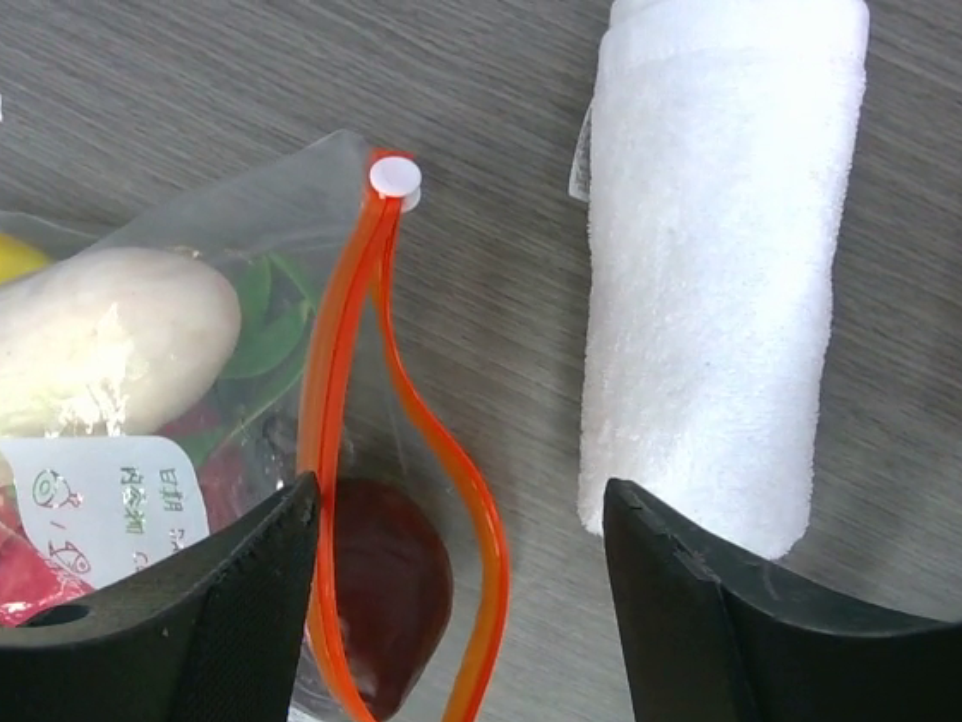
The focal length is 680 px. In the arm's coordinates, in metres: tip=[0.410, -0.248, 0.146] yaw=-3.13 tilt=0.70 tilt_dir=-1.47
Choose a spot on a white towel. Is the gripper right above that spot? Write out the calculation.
White towel: at (727, 102)
Going straight down, the gripper lands at: (494, 404)
Gap right in the image ≈ 0.069 m
Gap up in the image ≈ 0.099 m
Image right, in the arm's axes = (cos(yaw), sin(yaw)) = (cos(-3.13), sin(-3.13)) = (-1.000, -0.012)
Image up, in the arm's axes = (-sin(yaw), cos(yaw)) = (0.012, -1.000)
Move = gap right × image right + gap up × image up = 0.069 × (-1.000, -0.012) + 0.099 × (0.012, -1.000) = (-0.068, -0.100) m
Target = tip + move = (0.410, -0.248) + (-0.068, -0.100) = (0.342, -0.348) m
Length of the move = √((-0.068)² + (-0.100)²) = 0.121 m
Lined up (within 0.02 m)? 0.121 ≥ 0.02, so no
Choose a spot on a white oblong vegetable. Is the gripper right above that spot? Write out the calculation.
White oblong vegetable: at (110, 342)
Going straight down, the gripper lands at: (494, 404)
Gap right in the image ≈ -0.100 m
Gap up in the image ≈ 0.031 m
Image right, in the arm's axes = (cos(yaw), sin(yaw)) = (cos(-3.13), sin(-3.13)) = (-1.000, -0.012)
Image up, in the arm's axes = (-sin(yaw), cos(yaw)) = (0.012, -1.000)
Move = gap right × image right + gap up × image up = -0.100 × (-1.000, -0.012) + 0.031 × (0.012, -1.000) = (0.100, -0.030) m
Target = tip + move = (0.410, -0.248) + (0.100, -0.030) = (0.510, -0.278) m
Length of the move = √(0.100² + (-0.030)²) = 0.104 m
Lined up (within 0.02 m)? 0.104 ≥ 0.02, so no
